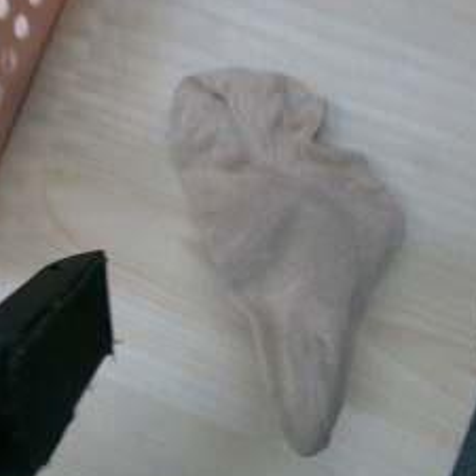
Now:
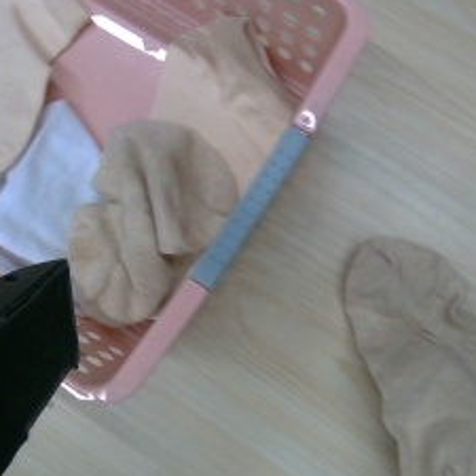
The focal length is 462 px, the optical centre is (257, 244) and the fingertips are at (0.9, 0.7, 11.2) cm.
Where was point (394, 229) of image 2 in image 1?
[230, 60]
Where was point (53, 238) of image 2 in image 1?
out of view
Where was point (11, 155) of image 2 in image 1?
out of view
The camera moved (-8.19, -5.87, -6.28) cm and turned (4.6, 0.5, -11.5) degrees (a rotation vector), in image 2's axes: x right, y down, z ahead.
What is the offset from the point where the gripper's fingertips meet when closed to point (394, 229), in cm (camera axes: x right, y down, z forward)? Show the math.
Match in image 1: (230, 60)
Lens distortion: small
Corrected for the turn = (230, 60) rotated by (-4.6, -0.5, 11.5) degrees = (259, 99)
Disparity in x = 259 - 394 = -135 px
Pixels from centre = 259 - 257 = 2 px
Depth = (focal length × move right - pixels from centre × move ahead) / disparity = (462 × (-8.19) - 2 × (-6.28)) / (-135) = (-3783.78 - (-12.56)) / (-135) = -3771.22 / (-135) = 27.9 cm
Right of the camera = (x - centre x) × depth / focal length = (394 - 257) × 27.9 / 462 = 8.3 cm
Down from the camera = (y - centre y) × depth / focal length = (229 - 244) × 27.9 / 462 = -0.9 cm
From the fingertips = (right, down, depth) - fingertips = (8.3, -0.9, 27.9) - (0.9, 0.7, 11.2) = (7.4, -1.6, 16.7) cm
If I closed now, would that point be between the fingertips? no
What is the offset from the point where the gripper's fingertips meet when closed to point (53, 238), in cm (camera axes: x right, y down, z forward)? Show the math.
Match in image 1: out of view, so can't triangulate
Depth by eye ≈ 25.6 cm
Right of the camera = (x - centre x) × depth / focal length = (53 - 257) × 25.6 / 462 = -11.3 cm
Down from the camera = (y - centre y) × depth / focal length = (238 - 244) × 25.6 / 462 = -0.3 cm
From the fingertips = (right, down, depth) - fingertips = (-11.3, -0.3, 25.6) - (0.9, 0.7, 11.2) = (-12.2, -1.0, 14.4) cm
If I closed now, would that point be between the fingertips? no
